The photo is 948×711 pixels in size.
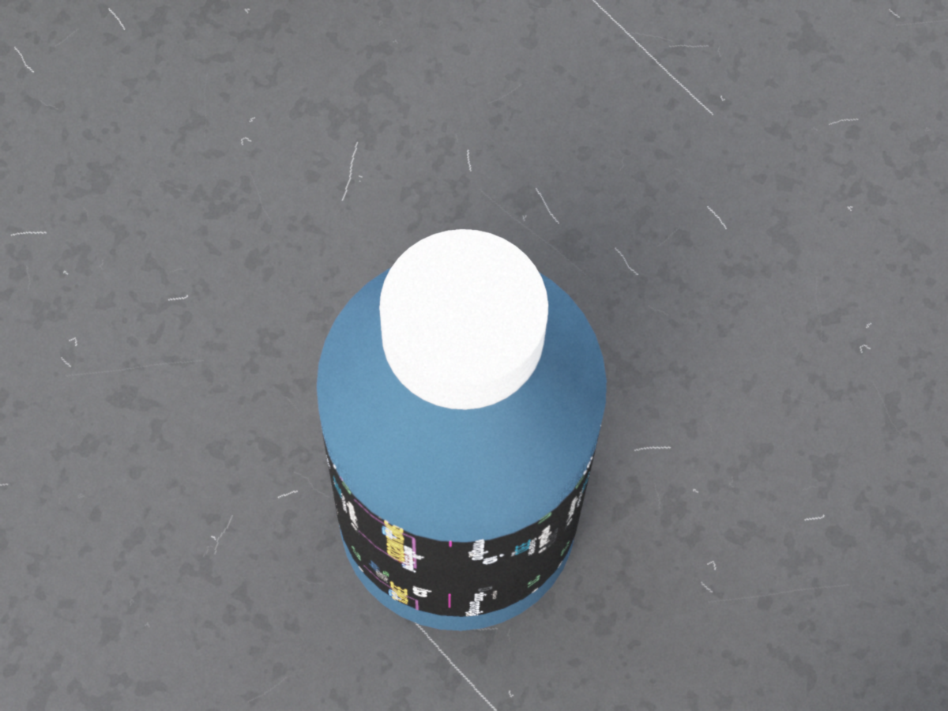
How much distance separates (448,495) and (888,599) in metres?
0.146

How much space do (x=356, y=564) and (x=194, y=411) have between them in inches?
2.38

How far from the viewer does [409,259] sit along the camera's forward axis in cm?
36.3

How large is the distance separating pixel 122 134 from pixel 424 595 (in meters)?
0.156

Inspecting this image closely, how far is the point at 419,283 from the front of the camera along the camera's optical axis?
0.361 metres

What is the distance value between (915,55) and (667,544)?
15.2 centimetres

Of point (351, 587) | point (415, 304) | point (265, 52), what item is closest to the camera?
point (415, 304)

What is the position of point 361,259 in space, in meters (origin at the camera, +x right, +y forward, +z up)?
(-0.029, 0.510, 0.024)

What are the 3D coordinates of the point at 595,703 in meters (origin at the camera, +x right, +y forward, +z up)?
(0.029, 0.471, -0.082)

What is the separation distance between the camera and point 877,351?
1.651ft

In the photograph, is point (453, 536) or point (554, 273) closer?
point (453, 536)

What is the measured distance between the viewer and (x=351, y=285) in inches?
19.97

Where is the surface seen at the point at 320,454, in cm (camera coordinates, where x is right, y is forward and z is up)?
(-3.8, 49.2, -2.4)

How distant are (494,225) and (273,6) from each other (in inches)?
3.41

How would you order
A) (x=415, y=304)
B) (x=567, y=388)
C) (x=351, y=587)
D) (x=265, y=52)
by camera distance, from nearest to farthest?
(x=415, y=304) → (x=567, y=388) → (x=351, y=587) → (x=265, y=52)

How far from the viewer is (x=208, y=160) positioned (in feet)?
1.703

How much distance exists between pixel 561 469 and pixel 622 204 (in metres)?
0.143

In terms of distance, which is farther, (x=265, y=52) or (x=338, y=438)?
(x=265, y=52)

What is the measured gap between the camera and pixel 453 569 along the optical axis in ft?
1.385

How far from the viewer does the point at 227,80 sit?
52.7 centimetres

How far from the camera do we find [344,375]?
388 mm

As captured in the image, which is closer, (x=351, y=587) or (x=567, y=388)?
(x=567, y=388)

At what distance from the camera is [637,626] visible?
0.478 m
